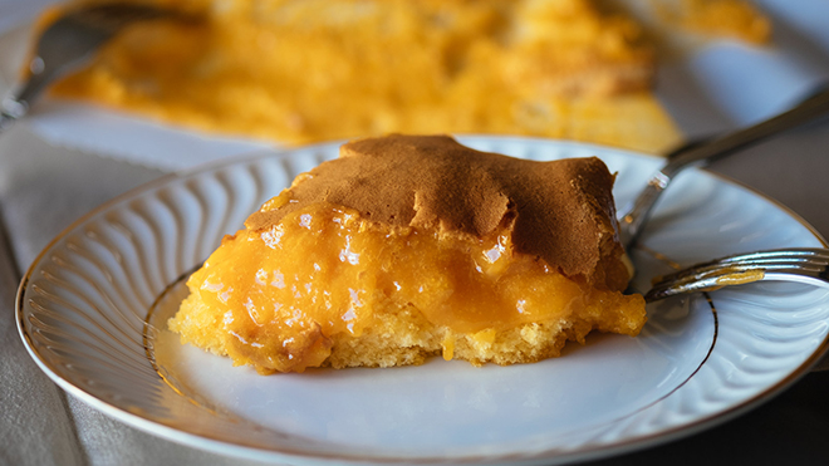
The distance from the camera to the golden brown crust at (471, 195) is 27 cm.
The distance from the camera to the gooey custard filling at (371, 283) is 26 cm.
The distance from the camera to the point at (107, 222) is 32 cm.
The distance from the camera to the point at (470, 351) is 27 cm.
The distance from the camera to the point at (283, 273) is 27 cm.
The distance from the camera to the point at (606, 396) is 25 cm.
